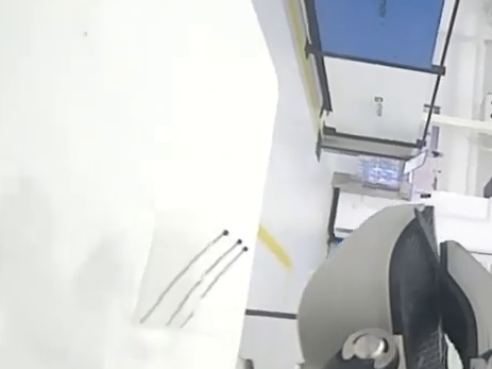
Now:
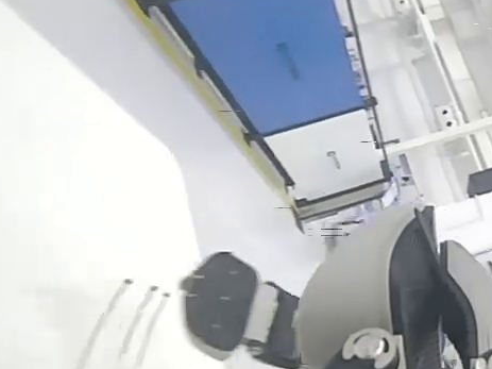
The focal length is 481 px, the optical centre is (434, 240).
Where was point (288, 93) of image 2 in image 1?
[367, 25]
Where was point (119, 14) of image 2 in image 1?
out of view
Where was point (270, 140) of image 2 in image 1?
[328, 61]
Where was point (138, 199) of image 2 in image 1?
[243, 119]
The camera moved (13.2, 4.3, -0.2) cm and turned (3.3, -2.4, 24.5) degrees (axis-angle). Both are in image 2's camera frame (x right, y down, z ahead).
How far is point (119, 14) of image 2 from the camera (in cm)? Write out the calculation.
Same point in image 1: out of view, so can't triangulate
Depth ≈ 208.9 cm
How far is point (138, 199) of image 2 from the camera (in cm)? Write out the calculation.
Same point in image 1: (243, 119)
Lens distortion: small
Corrected for the turn = (243, 119) rotated by (-3.3, 2.4, -24.5) degrees = (241, 232)
Parallax in x = 241 - 138 = 103 px
Pixels from centre = 241 - 434 = -193 px
Depth = (focal length * move right - pixels from centre * move ahead) / parallax = (481 * 13.2 - (-193) * (-0.2)) / 103 = (6349.2 - 38.6) / 103 = 6310.6 / 103 = 61.3 cm
